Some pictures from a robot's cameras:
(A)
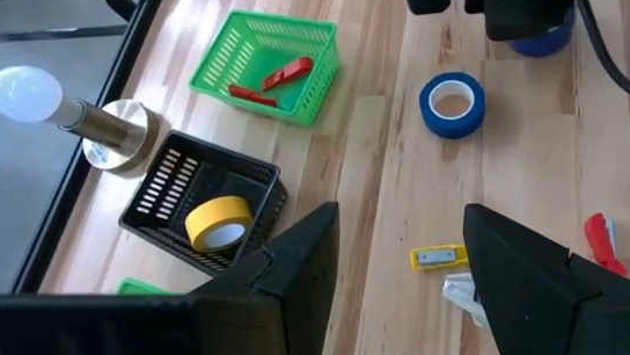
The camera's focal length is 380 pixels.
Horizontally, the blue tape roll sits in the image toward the right.
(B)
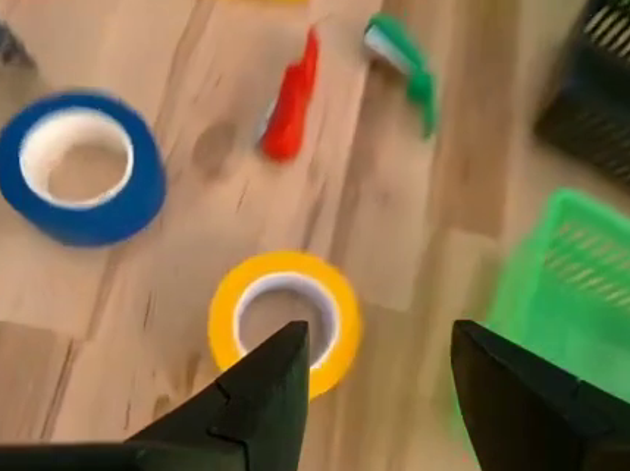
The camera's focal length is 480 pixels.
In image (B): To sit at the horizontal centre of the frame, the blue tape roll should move right.
